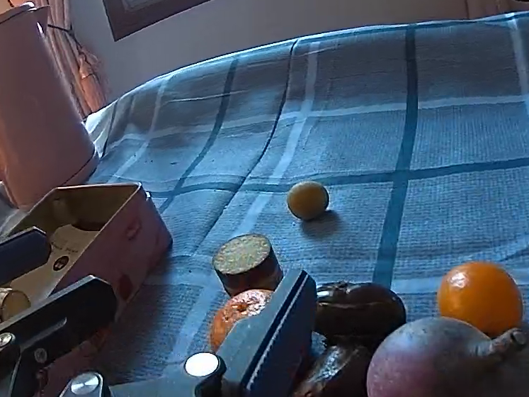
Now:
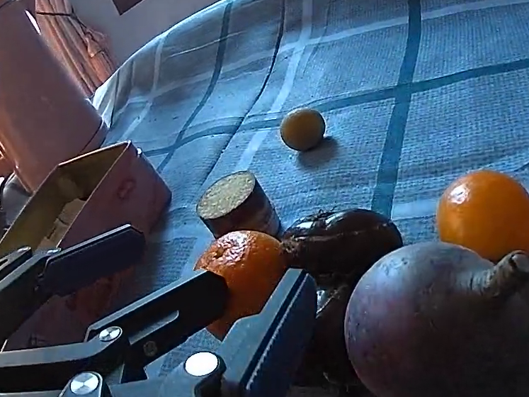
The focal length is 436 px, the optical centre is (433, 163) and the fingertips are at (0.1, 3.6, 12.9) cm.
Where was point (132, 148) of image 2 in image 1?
[142, 191]
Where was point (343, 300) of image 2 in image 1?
[364, 358]
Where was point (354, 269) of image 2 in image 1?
[369, 333]
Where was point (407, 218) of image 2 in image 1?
[405, 293]
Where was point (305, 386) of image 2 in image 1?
out of view
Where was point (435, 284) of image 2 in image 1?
[451, 349]
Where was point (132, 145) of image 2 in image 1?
[141, 188]
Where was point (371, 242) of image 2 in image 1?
[383, 312]
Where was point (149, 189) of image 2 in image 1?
[153, 232]
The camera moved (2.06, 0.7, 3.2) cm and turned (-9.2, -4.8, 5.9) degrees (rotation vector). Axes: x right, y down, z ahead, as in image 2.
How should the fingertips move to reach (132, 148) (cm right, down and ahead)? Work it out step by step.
Match in image 1: (142, 191)
Lens distortion: too large to triangulate
Depth by eye ~ 23.6 cm
Right of the camera ~ -19.8 cm
Down from the camera ~ -1.0 cm
Offset = (right, down, depth) - fingertips = (-19.8, -1.0, 23.6) - (0.1, 3.6, 12.9) = (-19.9, -4.6, 10.7) cm
Between the fingers? no
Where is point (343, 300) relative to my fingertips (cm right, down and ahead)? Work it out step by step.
Match in image 1: (364, 358)
Lens distortion: large, but it has little effect on this depth
Without the rotation = (364, 358) rotated by (9.2, 4.8, -5.9) degrees = (419, 282)
Disparity in x = 419 - 343 = 76 px
Pixels from centre = 419 - 433 = -14 px
Depth = (focal length * move right - pixels from centre * move ahead) / disparity = (436 * 2.06 - (-14) * 3.2) / 76 = (898.16 - (-44.8)) / 76 = 942.96 / 76 = 12.4 cm
Right of the camera ~ -2.7 cm
Down from the camera ~ 4.1 cm
Offset = (right, down, depth) - fingertips = (-2.7, 4.1, 12.4) - (0.1, 3.6, 12.9) = (-2.8, 0.5, -0.5) cm
Between the fingers? maybe
